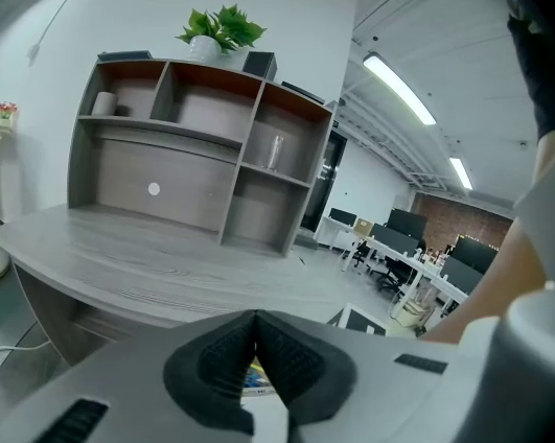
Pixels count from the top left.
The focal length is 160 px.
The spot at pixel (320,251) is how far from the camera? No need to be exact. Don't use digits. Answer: three hundred fifty-nine centimetres
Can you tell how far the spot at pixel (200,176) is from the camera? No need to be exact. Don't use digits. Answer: fifty-four centimetres
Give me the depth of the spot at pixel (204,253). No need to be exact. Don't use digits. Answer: forty-one centimetres
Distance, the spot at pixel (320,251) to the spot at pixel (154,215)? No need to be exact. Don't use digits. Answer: three hundred forty-eight centimetres
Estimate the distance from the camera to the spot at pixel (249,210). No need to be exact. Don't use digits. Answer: sixty-three centimetres
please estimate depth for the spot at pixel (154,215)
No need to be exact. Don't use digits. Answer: fifty-two centimetres
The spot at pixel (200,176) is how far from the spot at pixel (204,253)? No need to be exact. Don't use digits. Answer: thirty-one centimetres
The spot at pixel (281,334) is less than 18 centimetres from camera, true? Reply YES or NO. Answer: YES
